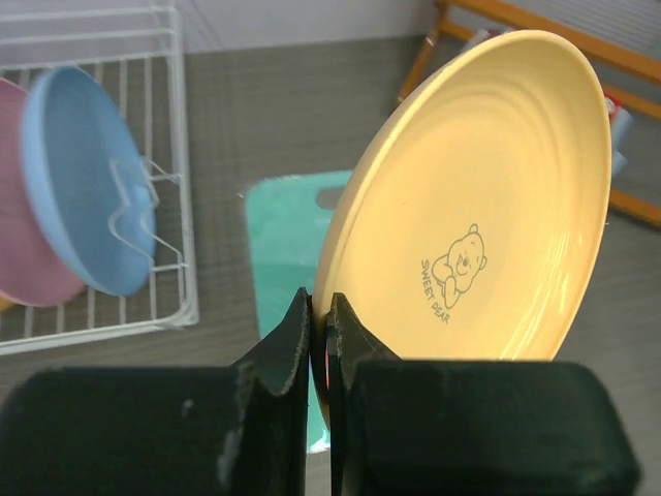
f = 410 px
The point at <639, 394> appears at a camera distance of 16.9 inches.
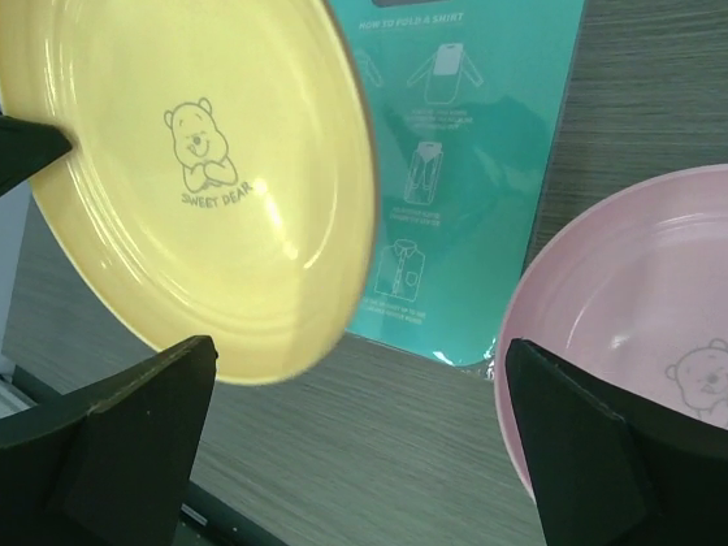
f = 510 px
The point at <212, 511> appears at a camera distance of 17.7 inches.
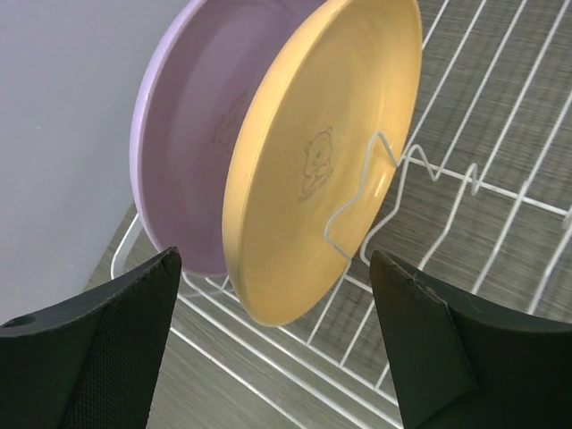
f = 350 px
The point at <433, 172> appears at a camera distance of 11.6 inches.
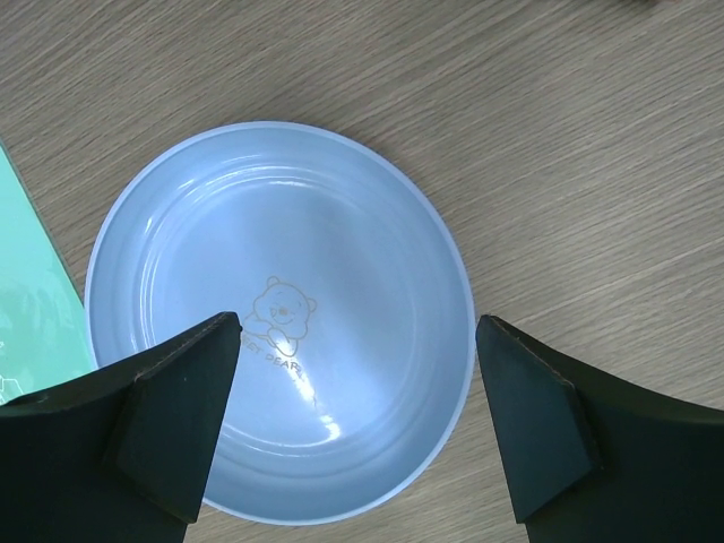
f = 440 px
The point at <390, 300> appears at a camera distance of 8.8 inches.
